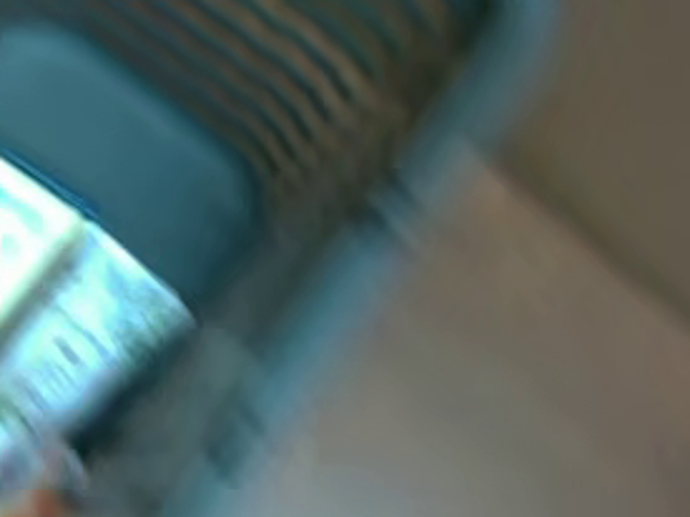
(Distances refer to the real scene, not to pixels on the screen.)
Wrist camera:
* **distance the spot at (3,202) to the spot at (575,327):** 44.0cm
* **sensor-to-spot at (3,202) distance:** 47.3cm
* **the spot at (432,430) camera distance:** 59.8cm
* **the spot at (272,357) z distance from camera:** 26.8cm
